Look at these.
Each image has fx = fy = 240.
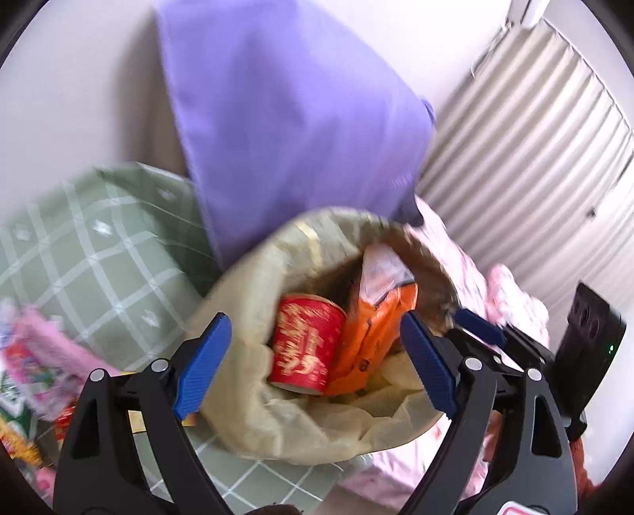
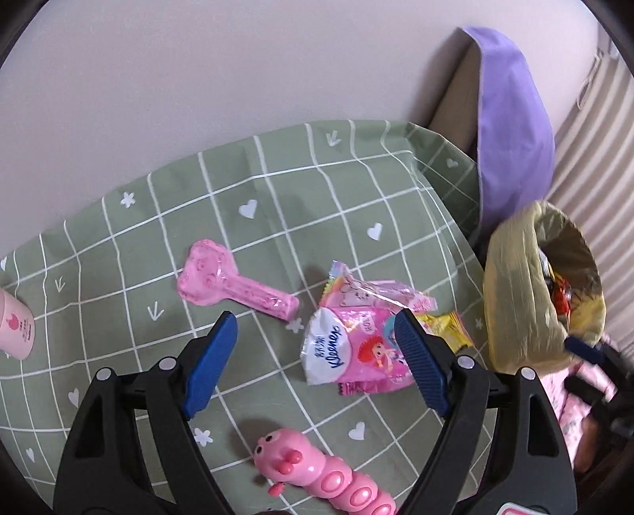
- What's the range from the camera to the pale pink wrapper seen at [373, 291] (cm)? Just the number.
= 17.8
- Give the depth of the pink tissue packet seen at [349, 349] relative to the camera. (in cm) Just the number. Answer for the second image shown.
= 15.1
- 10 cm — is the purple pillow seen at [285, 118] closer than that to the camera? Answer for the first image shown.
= Nope.
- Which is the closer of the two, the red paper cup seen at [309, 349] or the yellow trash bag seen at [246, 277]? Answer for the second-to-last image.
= yellow trash bag
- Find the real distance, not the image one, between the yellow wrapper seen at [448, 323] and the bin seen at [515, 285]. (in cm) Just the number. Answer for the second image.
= 8.3
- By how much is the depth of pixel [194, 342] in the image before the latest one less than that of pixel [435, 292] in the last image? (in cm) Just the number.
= 13.5
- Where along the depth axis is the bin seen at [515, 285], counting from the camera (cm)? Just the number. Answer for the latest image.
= 17.9
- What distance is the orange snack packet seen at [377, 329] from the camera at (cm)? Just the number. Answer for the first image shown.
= 18.3
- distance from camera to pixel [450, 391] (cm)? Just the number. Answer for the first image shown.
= 6.3
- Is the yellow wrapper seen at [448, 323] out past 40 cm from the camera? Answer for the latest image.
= Nope.
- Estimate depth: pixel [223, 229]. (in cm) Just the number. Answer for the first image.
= 22.2
